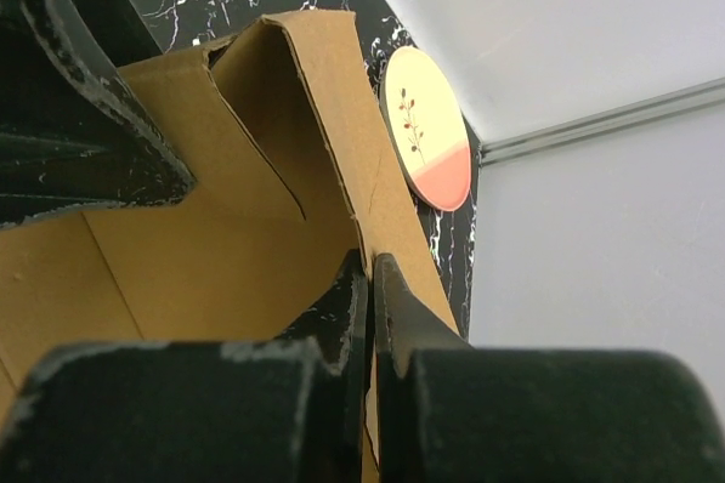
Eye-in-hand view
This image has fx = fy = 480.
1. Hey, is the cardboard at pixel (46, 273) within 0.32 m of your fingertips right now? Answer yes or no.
yes
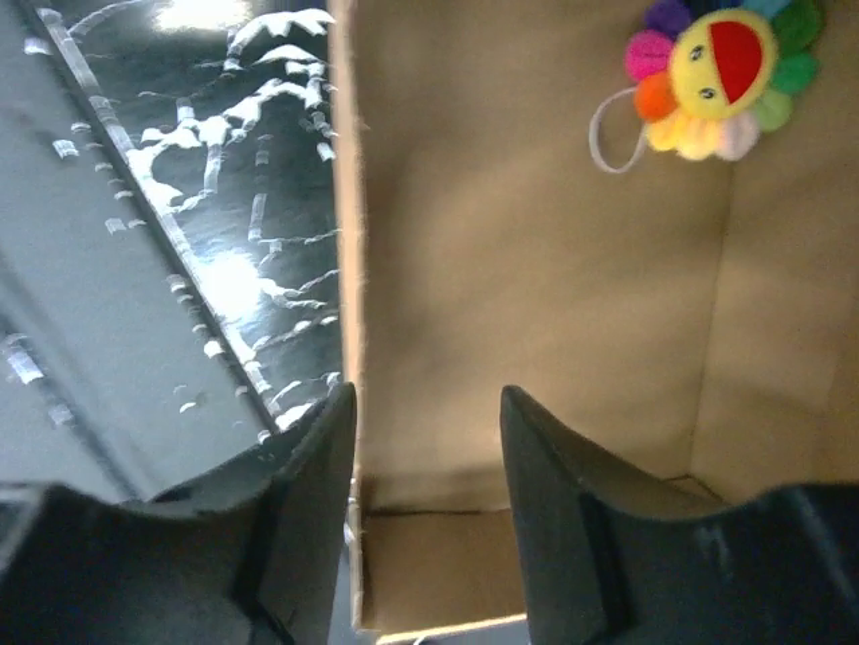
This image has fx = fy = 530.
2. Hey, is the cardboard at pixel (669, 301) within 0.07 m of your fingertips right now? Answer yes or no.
no
